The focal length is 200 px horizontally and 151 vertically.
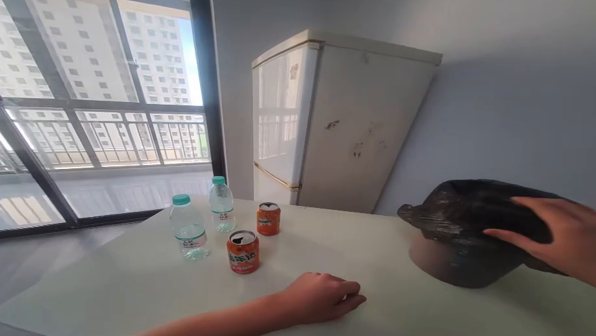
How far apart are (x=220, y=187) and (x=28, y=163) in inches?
69.97

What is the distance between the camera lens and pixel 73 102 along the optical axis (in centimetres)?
191.5

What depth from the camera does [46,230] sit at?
140.8cm

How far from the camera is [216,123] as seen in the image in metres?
1.542

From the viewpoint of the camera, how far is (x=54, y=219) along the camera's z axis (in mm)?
3325

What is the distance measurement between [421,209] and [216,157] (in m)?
1.572

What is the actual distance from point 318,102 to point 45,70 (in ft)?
8.407

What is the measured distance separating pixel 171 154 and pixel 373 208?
295.0 cm

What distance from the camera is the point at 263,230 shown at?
51.9 cm

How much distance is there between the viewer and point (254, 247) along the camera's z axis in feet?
1.201

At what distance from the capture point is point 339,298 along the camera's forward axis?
277 mm

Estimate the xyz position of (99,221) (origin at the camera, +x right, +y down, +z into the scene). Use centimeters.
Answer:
(-147.3, 51.4, 126.9)

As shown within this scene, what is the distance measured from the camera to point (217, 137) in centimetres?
159.7

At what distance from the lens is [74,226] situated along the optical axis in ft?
4.834

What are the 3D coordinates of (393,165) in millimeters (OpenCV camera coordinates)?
(450, -8, 1044)

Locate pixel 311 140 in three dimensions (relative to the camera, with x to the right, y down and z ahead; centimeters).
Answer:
(4.4, -12.5, 77.6)

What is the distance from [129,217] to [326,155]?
1.466m

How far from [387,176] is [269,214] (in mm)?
777
